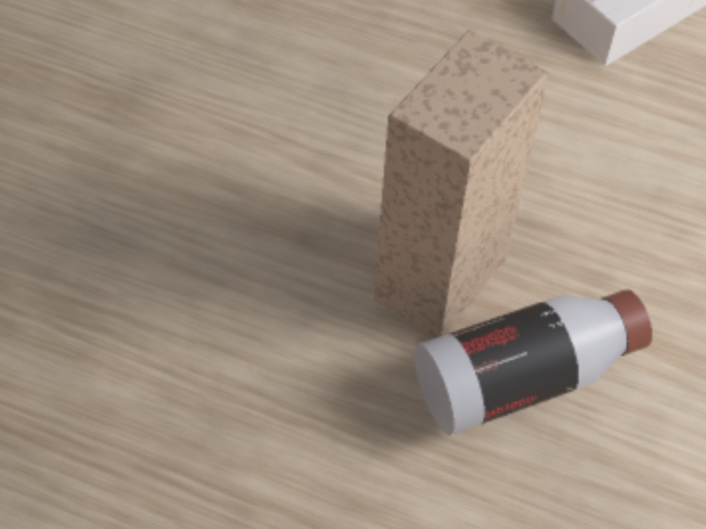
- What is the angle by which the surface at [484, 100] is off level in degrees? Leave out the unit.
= 0
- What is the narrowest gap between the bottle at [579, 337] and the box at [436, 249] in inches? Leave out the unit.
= 0.4
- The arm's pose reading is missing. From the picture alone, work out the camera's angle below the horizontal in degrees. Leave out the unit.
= 57
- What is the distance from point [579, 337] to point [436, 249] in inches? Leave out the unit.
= 3.1
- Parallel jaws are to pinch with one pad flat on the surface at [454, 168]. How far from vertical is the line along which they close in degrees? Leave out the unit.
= 89
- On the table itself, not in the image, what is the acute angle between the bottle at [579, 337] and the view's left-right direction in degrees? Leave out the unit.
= 22
